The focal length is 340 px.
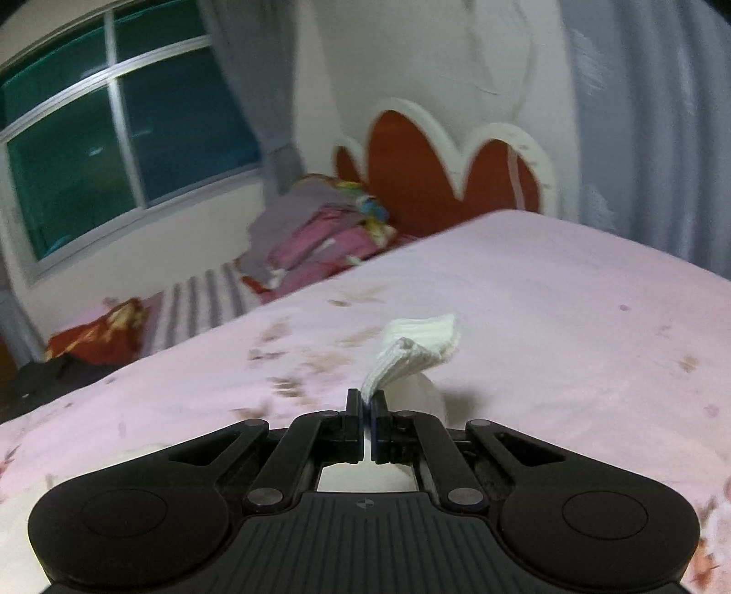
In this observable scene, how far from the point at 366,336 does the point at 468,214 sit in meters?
0.714

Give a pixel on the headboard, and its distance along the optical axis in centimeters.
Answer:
[411,160], 114.4 centimeters

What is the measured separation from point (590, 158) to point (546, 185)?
18.9cm

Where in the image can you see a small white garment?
(413,345)

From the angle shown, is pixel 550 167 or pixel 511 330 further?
pixel 550 167

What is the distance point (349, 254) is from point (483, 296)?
85.9cm

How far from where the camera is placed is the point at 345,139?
156.5 centimetres

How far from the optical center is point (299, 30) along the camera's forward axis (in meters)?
1.411

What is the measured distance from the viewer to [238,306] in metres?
1.271

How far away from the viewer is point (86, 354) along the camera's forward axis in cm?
97.7

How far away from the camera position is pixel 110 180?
132.8 centimetres

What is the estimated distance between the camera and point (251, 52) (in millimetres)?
1324

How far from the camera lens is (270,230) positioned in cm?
145.9

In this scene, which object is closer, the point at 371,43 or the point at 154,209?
the point at 371,43

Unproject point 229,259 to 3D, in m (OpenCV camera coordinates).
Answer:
(-0.759, -0.322, 1.773)

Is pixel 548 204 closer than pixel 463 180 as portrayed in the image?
Yes

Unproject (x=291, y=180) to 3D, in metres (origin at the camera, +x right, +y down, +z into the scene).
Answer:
(-0.410, -0.754, 1.737)

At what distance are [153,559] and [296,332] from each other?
489 mm

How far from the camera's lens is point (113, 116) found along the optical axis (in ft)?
3.950
